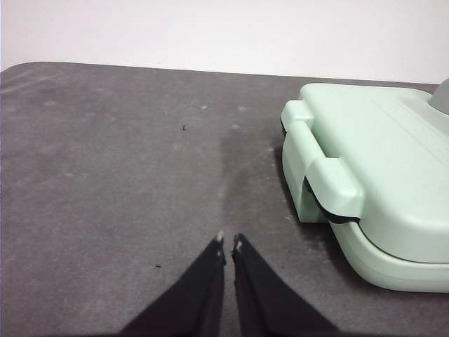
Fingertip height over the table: 116 mm
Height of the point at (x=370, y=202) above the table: 78 mm
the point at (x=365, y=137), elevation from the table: 89 mm
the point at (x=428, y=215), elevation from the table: 86 mm
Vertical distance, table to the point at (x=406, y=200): 87 mm
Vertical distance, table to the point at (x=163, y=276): 0 mm
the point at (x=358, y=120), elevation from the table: 88 mm
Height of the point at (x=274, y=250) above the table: 0 mm
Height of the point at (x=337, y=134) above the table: 86 mm
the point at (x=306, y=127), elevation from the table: 73 mm
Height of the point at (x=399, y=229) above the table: 77 mm
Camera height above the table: 209 mm
